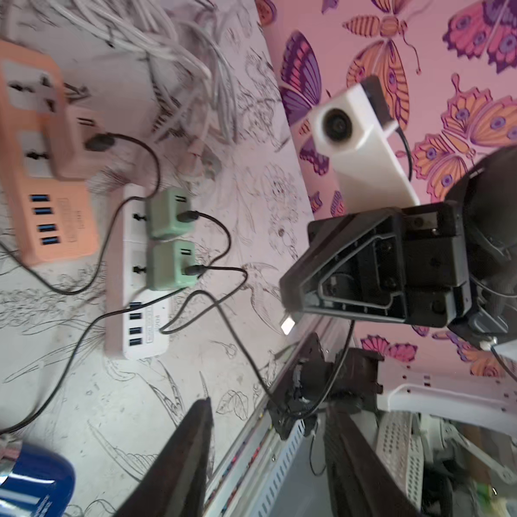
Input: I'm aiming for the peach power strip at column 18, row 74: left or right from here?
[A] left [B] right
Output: [A] left
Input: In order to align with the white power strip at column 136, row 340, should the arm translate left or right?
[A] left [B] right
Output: [A] left
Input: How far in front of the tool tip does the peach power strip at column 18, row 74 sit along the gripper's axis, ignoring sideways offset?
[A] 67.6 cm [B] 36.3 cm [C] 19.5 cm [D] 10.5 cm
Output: [C] 19.5 cm
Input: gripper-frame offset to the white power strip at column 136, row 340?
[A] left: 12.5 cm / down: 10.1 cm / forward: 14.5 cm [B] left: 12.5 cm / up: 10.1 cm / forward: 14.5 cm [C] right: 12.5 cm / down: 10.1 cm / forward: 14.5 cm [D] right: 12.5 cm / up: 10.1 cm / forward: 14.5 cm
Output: [A] left: 12.5 cm / down: 10.1 cm / forward: 14.5 cm
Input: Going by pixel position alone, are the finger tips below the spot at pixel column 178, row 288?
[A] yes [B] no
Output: [A] yes
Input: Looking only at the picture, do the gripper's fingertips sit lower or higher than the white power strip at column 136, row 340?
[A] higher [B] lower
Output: [B] lower
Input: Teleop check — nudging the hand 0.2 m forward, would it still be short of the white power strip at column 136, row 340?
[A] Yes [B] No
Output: [B] No
